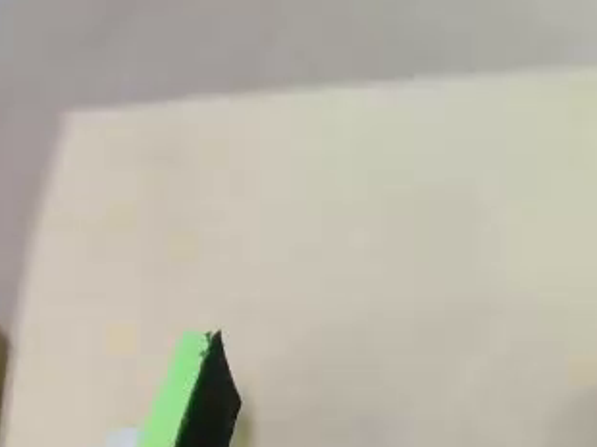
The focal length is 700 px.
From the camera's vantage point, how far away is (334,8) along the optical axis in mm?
483

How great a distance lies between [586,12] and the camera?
418 millimetres

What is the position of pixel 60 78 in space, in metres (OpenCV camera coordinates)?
(-0.182, -0.104, 0.500)

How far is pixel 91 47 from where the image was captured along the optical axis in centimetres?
52.2

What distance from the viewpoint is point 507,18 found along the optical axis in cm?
43.0

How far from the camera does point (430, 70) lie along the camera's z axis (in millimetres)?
407

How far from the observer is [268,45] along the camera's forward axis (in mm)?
464

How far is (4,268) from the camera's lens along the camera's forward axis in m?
0.368

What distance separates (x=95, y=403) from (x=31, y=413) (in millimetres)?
20

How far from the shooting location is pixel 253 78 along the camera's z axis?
44.1 centimetres

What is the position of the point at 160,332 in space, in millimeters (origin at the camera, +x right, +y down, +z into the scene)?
(-39, 31, 194)

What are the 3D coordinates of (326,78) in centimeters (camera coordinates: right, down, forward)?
(1.6, -8.9, 42.5)

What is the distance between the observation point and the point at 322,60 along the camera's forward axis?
17.27 inches

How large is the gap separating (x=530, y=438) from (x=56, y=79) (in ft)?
1.461
